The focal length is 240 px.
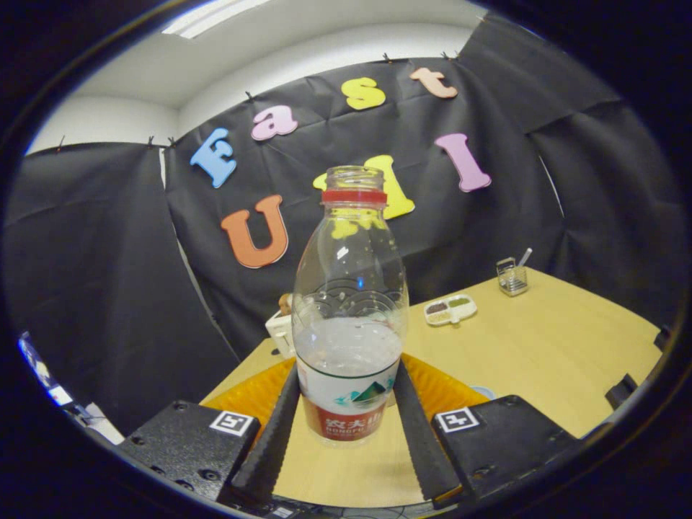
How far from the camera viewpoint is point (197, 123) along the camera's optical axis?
76.8 centimetres

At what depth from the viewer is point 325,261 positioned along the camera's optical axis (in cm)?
10.2

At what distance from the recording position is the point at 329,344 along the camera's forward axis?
0.327ft

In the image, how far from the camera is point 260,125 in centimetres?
73.3

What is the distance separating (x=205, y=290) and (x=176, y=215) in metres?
0.386

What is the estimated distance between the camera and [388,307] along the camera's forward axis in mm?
104

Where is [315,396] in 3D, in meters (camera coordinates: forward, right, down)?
(0.109, -0.017, 0.086)

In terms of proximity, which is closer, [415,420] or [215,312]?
[415,420]

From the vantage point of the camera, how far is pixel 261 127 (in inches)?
28.92

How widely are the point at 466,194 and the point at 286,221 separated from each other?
63.1 cm

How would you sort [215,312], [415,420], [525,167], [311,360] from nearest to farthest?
[415,420] < [311,360] < [525,167] < [215,312]

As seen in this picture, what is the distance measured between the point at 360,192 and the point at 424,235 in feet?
2.311

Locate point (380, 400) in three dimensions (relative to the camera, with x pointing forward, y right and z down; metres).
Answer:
(0.111, 0.020, 0.092)

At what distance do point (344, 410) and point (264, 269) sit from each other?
0.796 m

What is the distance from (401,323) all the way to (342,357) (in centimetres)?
3.4

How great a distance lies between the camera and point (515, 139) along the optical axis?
62.8 centimetres

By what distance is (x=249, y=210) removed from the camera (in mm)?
797

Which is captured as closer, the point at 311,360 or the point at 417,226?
the point at 311,360

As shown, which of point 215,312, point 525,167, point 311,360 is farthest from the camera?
point 215,312

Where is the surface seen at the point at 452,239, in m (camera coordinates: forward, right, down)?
(0.742, 0.359, -0.080)

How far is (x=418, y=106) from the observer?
0.667 metres

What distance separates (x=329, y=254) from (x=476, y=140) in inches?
35.28

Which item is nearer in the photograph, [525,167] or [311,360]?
[311,360]
